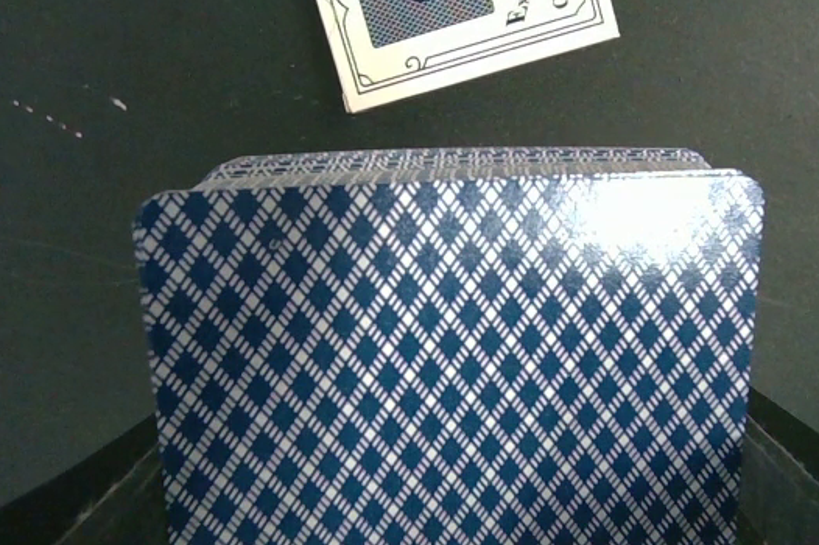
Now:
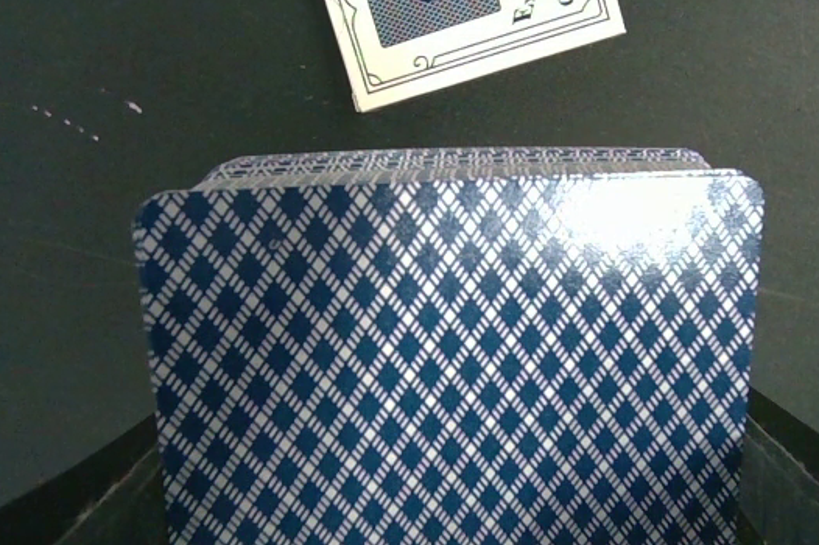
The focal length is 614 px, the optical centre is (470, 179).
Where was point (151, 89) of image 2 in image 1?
[137, 86]
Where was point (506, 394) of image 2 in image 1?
moved
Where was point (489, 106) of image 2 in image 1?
[481, 108]
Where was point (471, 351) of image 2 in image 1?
moved
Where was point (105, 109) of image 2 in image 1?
[89, 106]
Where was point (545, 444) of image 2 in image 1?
moved
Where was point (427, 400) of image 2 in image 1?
moved
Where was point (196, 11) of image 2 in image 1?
[185, 7]
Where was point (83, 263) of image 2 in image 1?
[65, 262]
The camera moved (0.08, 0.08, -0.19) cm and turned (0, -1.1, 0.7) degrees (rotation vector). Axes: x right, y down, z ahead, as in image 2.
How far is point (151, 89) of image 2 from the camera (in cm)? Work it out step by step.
Same point in image 1: (137, 86)
Lens distortion: small
With the camera's turn undone = (137, 86) rotated by (0, 1.1, -0.7) degrees = (151, 91)
Disparity in y = 91 − 89 = 2 px, too small to triangulate
Depth ≈ 22.7 cm
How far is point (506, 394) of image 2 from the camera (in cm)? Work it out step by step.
Same point in image 1: it moved, so can't triangulate
Depth ≈ 7.4 cm
